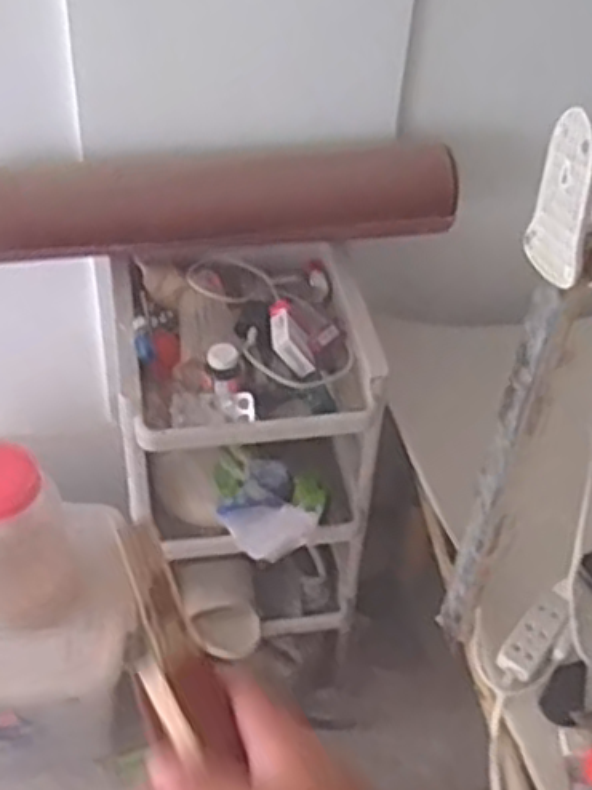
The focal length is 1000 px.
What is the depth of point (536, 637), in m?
1.14
